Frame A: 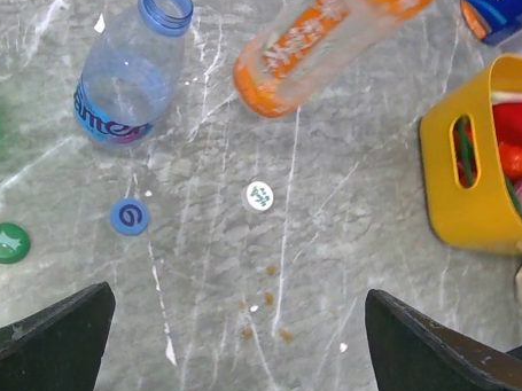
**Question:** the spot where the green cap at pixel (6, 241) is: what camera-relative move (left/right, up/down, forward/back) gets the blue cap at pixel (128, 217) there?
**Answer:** 78 mm left, 21 mm down, 47 mm back

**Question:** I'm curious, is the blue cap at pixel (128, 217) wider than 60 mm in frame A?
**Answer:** no

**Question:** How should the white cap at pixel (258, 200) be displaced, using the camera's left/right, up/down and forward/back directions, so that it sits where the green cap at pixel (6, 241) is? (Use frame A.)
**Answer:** 189 mm left, 41 mm down, 107 mm back

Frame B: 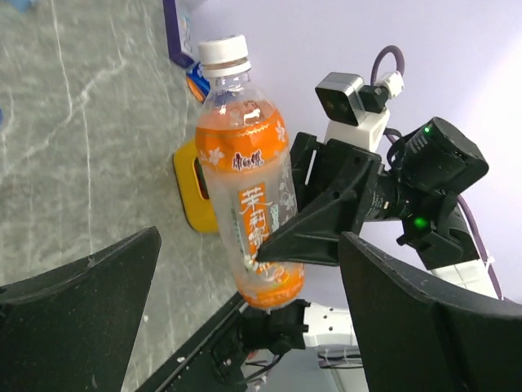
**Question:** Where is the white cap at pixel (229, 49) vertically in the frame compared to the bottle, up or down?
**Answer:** up

